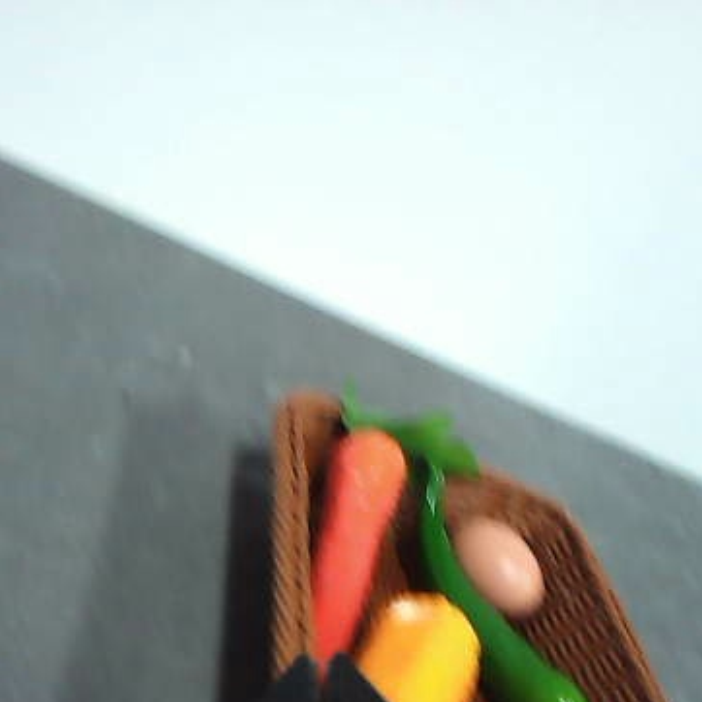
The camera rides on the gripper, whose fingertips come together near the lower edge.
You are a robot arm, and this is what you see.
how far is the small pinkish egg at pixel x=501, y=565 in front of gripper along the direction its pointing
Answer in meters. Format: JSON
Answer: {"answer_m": 0.314}
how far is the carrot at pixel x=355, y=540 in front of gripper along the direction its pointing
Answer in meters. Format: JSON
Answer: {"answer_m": 0.263}
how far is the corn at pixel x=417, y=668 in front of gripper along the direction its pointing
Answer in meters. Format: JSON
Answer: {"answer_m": 0.186}
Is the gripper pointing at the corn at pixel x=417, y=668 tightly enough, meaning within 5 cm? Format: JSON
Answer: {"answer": false}
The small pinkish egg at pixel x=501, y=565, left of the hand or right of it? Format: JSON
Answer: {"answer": "right"}
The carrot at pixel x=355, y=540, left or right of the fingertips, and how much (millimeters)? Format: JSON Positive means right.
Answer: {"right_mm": 14}
